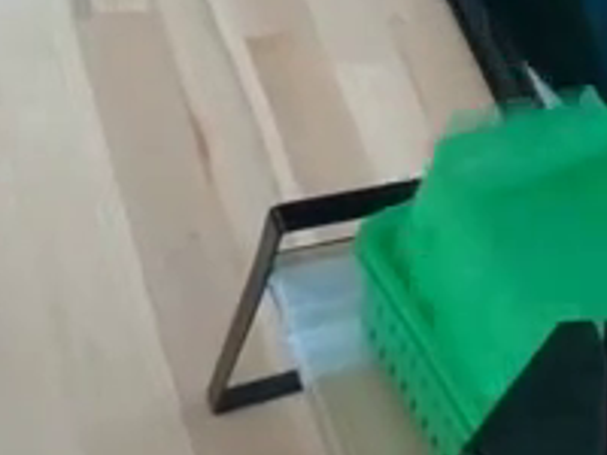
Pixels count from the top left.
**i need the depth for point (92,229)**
52.9 cm

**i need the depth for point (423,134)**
60.4 cm

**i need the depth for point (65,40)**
58.6 cm

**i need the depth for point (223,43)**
60.9 cm

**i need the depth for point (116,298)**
51.3 cm

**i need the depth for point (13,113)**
55.5 cm

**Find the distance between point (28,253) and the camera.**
51.6 cm

